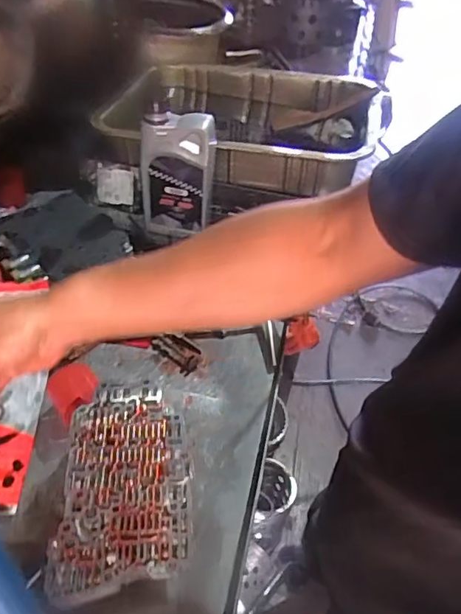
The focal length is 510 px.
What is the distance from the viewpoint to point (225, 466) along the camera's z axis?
60.8cm

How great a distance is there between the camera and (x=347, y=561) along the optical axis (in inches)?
14.31

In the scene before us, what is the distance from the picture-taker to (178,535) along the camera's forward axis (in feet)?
1.59

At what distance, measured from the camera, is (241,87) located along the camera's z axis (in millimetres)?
1096

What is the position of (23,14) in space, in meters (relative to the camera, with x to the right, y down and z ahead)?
(-0.278, -0.380, 0.712)

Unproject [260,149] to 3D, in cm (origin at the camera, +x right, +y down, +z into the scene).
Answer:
(4.1, -23.6, 83.4)

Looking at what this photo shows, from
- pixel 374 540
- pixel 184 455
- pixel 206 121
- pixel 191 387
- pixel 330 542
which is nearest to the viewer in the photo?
pixel 374 540

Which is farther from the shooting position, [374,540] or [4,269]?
[4,269]

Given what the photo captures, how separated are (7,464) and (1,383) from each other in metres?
0.17

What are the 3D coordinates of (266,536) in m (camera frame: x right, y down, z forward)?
(0.091, 0.612, 1.301)

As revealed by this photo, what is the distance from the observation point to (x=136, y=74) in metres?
1.04

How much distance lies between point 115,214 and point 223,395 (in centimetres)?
42.2

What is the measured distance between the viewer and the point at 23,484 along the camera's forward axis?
0.58 meters

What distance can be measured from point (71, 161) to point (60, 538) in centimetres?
73.6

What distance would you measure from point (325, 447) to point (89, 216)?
104.4cm

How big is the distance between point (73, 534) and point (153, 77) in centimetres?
88.4

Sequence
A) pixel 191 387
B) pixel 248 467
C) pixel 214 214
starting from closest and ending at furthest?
pixel 248 467 → pixel 191 387 → pixel 214 214

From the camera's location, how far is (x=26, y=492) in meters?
0.57

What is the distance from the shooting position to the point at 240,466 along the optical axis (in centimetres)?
60.8

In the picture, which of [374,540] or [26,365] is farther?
[26,365]

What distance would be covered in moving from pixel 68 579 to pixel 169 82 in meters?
0.95

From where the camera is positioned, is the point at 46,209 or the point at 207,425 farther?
the point at 46,209

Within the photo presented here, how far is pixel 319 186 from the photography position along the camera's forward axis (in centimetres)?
89.4
